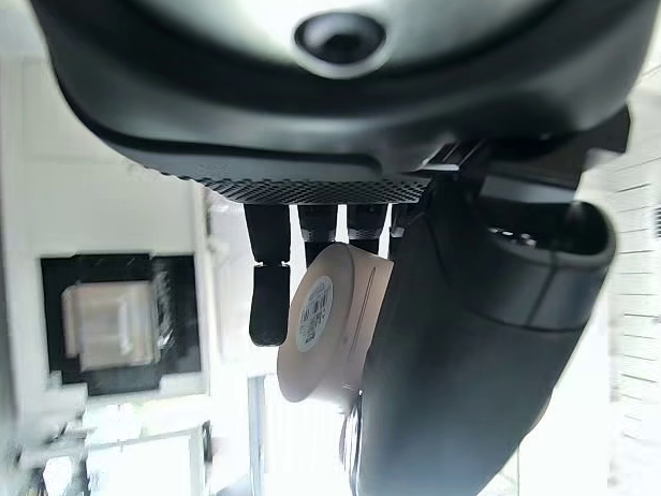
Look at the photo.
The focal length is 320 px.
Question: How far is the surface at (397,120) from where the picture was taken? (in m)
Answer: 0.053 meters

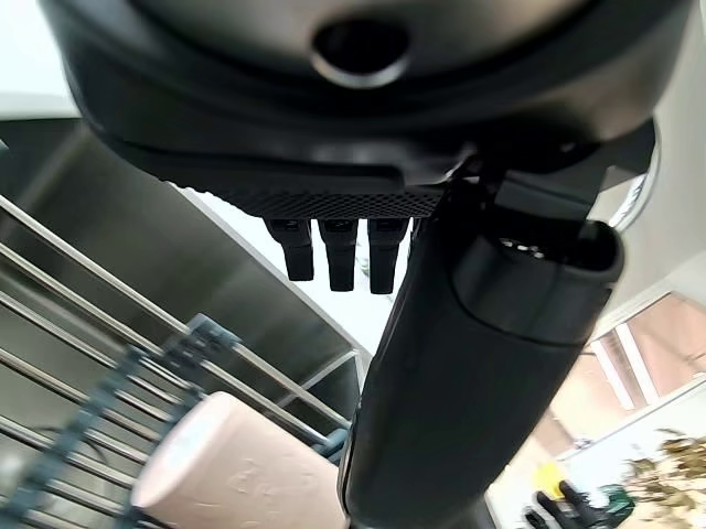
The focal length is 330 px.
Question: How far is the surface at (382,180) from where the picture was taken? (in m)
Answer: 0.063 meters

